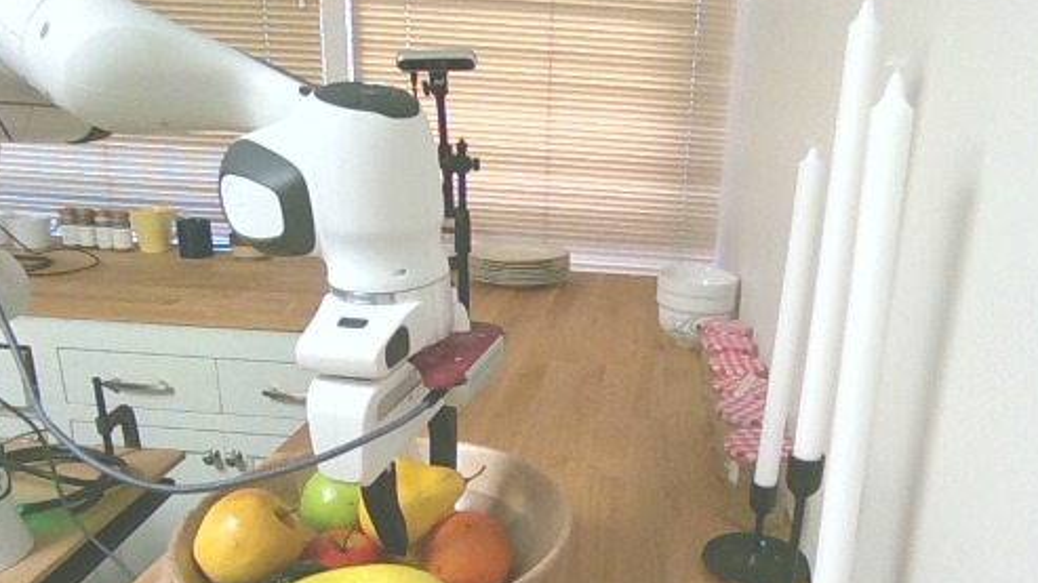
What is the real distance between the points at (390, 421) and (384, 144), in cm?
19.5
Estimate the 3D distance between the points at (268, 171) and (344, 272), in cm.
8.3
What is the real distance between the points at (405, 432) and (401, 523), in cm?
7.7
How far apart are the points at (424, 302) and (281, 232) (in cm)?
10.9
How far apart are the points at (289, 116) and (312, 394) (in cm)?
19.3
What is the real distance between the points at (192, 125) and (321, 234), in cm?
24.5
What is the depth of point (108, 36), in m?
0.647
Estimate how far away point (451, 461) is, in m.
0.722
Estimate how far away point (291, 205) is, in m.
0.560
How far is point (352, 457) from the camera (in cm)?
55.8
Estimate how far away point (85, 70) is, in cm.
64.9
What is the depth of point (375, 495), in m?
0.624
